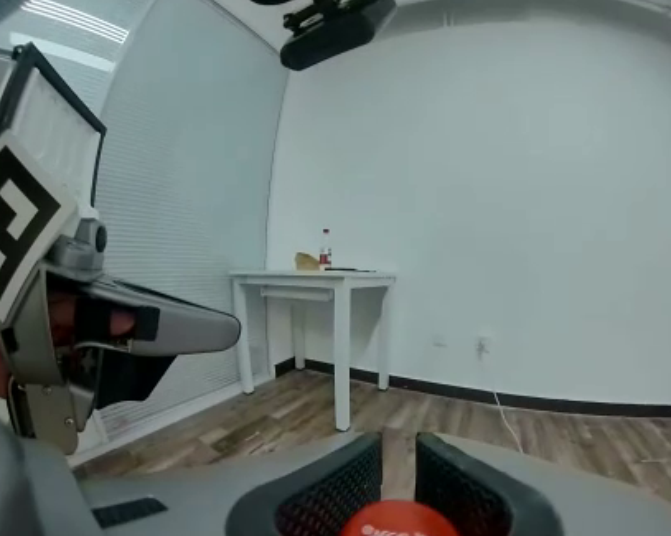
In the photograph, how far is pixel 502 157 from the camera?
1178mm

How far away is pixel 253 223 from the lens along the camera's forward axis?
5.468 ft

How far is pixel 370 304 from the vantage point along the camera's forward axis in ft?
5.28

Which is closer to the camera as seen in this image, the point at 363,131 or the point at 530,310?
the point at 530,310

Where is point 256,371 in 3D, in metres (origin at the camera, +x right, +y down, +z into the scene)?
(-0.567, 0.691, 1.645)

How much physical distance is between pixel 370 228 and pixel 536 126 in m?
1.20

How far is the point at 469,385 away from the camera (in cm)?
122.3

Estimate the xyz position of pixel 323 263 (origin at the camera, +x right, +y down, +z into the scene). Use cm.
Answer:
(-6.2, -2.7, 137.2)

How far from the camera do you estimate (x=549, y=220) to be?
101.9cm

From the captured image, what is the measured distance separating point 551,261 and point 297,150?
1892 mm

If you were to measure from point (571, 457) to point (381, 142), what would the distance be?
206.6 centimetres

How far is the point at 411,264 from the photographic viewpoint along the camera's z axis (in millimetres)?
1468

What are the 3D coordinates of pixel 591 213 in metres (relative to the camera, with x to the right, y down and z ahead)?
(1.299, -0.354, 0.885)

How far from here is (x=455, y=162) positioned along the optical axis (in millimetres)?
1332

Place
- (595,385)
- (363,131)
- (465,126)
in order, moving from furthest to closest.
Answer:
(363,131) > (465,126) > (595,385)

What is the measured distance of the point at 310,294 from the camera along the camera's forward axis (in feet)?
3.99

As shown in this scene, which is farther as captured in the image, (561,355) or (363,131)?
(363,131)

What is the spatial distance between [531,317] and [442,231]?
71.1 cm

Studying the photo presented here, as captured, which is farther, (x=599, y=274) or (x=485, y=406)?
(x=485, y=406)

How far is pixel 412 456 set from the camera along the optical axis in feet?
2.67

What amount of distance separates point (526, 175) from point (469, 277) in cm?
67.4

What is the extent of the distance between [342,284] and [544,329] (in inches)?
43.62

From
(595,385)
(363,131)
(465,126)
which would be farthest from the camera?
(363,131)
